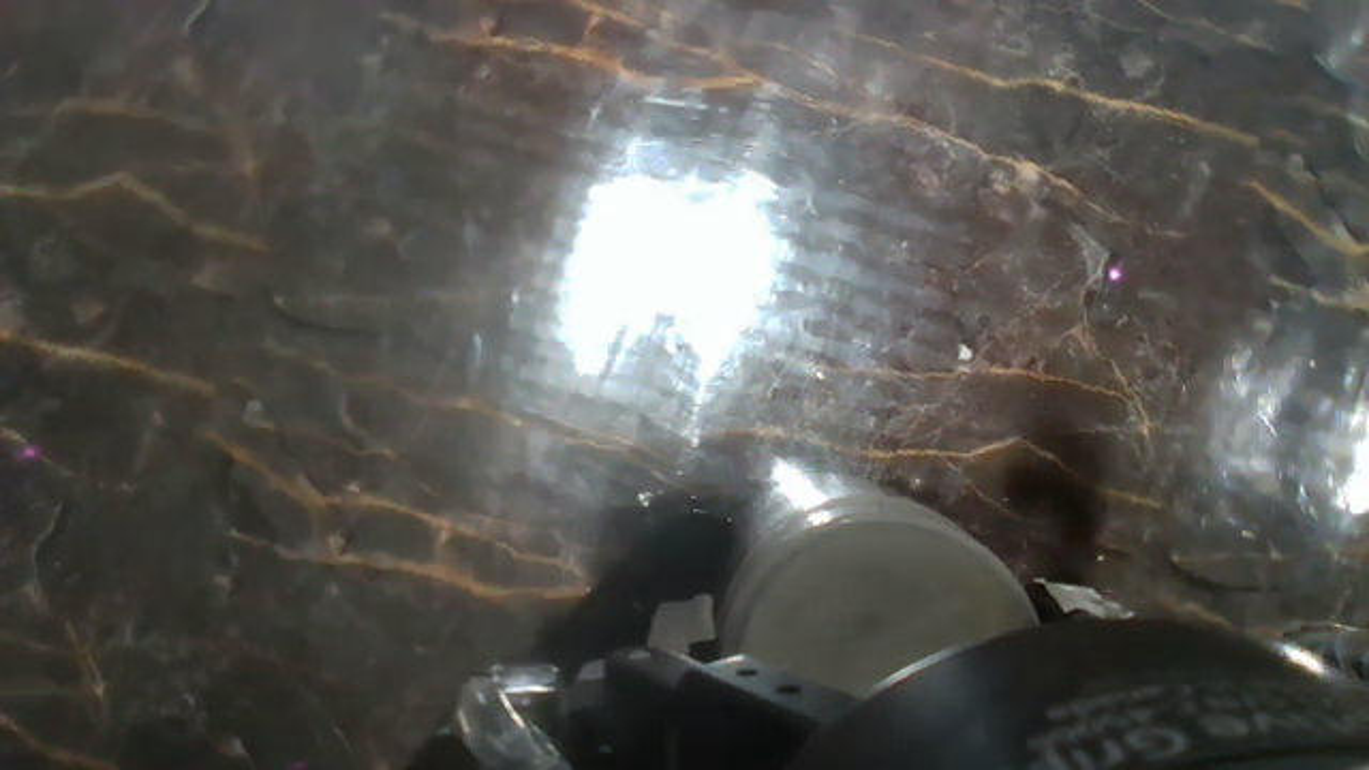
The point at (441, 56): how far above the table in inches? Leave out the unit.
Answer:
0.0
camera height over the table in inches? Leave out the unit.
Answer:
10.6
